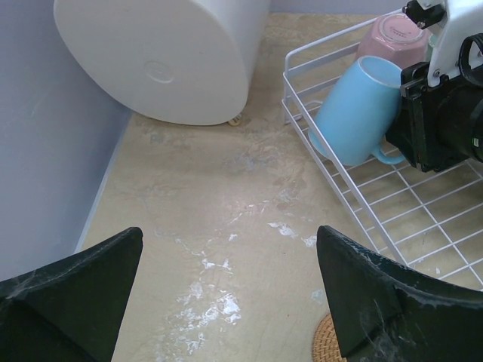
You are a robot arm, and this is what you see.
how far left or right do the fingers have to go to be in line with the light blue cup
A: left: 13 cm
B: right: 13 cm
B
Measured only along the gripper's pointing direction, how far away from the fingertips is the light blue cup?
A: 18 cm
B: 43 cm
C: 28 cm
A
Is the pale pink faceted ceramic mug positioned less than 10 cm from the arm's fingertips?
A: Yes
B: No
B
